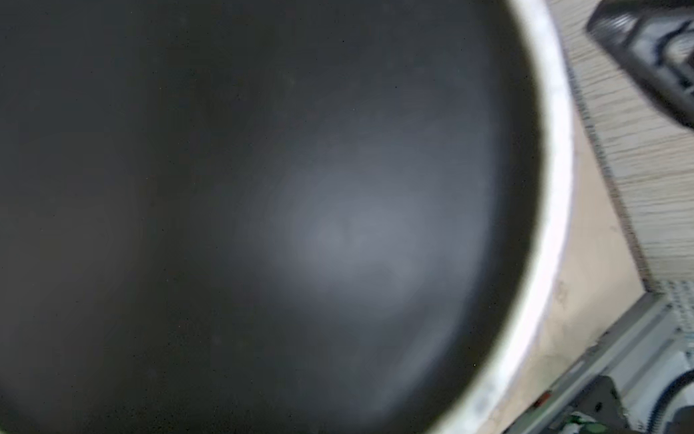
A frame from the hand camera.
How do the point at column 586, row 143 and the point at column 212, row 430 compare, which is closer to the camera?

The point at column 212, row 430 is in front.

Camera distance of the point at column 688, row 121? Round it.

Depth: 24 centimeters.

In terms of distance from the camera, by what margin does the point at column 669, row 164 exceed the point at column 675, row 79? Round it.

My estimate is 48 centimeters.

